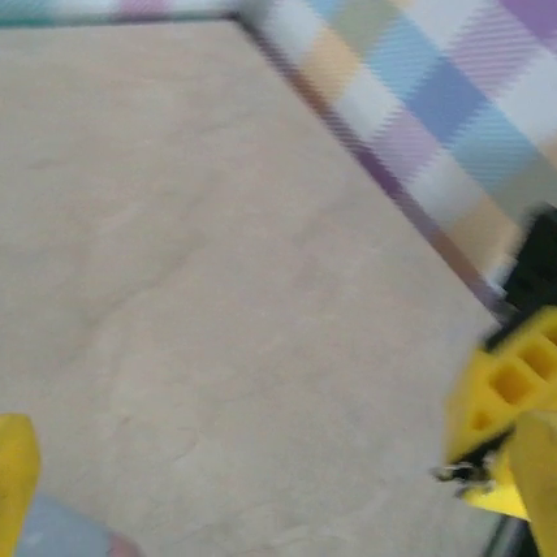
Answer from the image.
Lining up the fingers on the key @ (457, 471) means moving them 5.3 centimeters right and 4.9 centimeters down.
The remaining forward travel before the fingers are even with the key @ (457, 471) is 3.4 centimeters.
